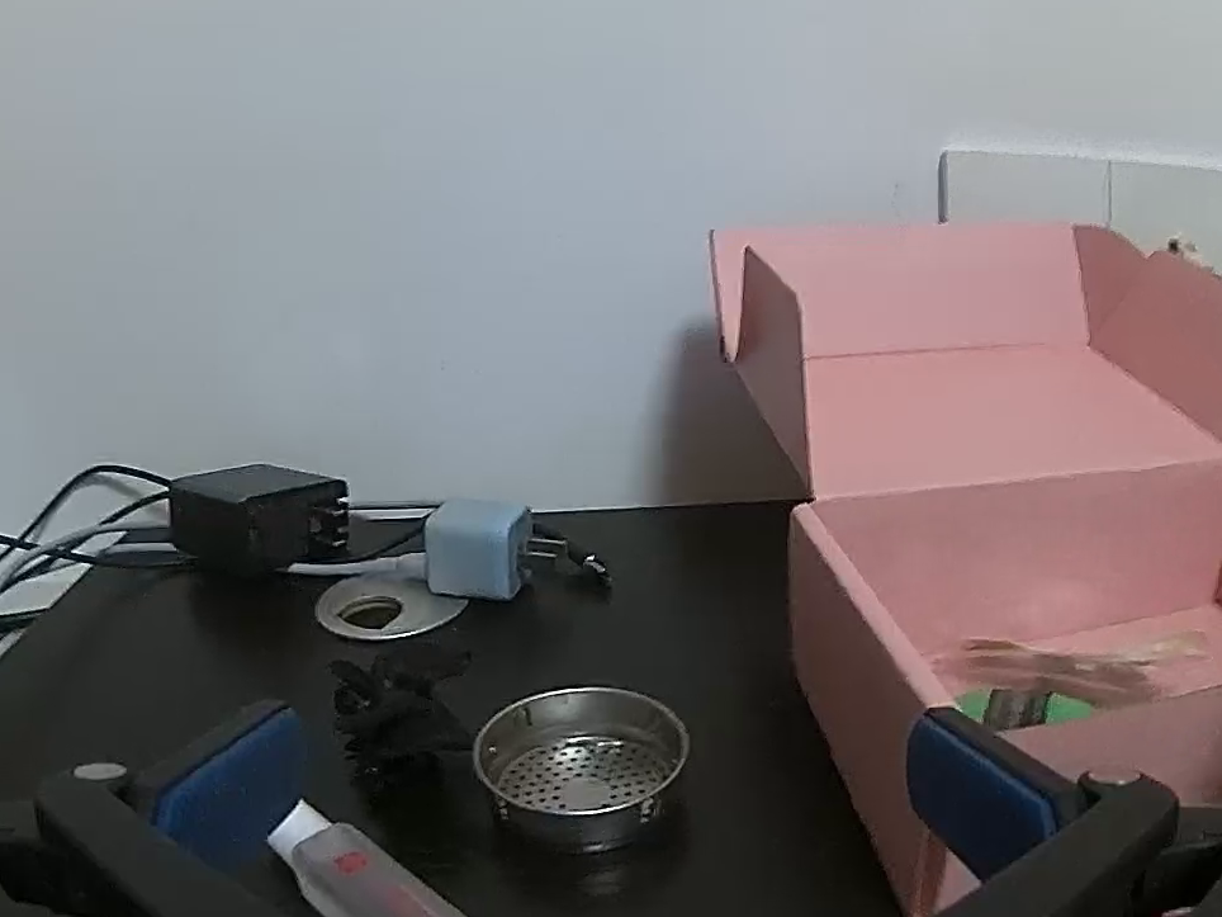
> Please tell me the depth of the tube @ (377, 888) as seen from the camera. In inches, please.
7.5
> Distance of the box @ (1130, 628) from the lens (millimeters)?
294
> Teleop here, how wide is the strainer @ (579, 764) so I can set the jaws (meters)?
0.055
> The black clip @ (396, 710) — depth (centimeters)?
23.7
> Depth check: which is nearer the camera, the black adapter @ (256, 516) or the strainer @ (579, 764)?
strainer
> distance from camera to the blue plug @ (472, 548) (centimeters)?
33.9
